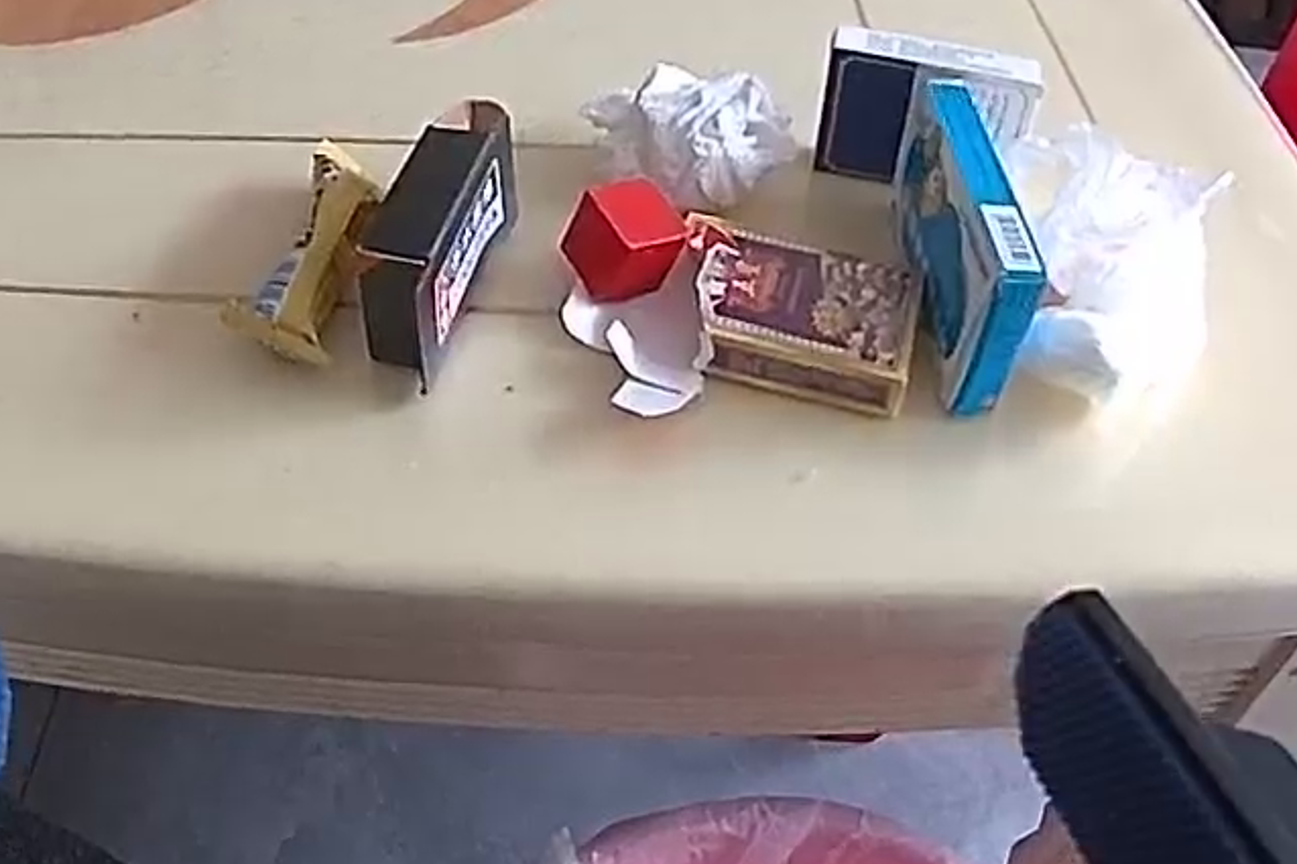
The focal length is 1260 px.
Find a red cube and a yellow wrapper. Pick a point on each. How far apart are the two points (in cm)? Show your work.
Red cube: pixel (623, 238), depth ≈ 42.9 cm
Yellow wrapper: pixel (310, 283), depth ≈ 43.0 cm
Gap in the image plane ≈ 10.9 cm
Depth gap = 43.0 - 42.9 = 0.1 cm
Total distance = √(gap in the image plane² + depth gap²) = √(10.9² + 0.1²) = 10.9 cm
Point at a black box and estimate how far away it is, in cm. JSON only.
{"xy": [436, 261], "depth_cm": 40.3}
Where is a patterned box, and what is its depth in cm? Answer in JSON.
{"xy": [810, 316], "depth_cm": 41.9}
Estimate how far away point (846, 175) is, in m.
0.513
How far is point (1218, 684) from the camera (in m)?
0.420
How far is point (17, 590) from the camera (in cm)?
37.9
